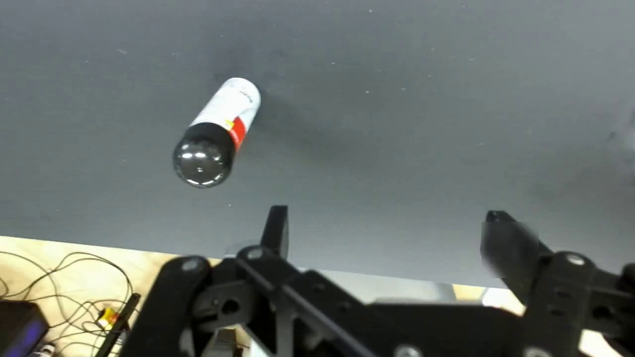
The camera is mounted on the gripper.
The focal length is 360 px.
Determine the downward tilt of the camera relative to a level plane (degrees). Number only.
55
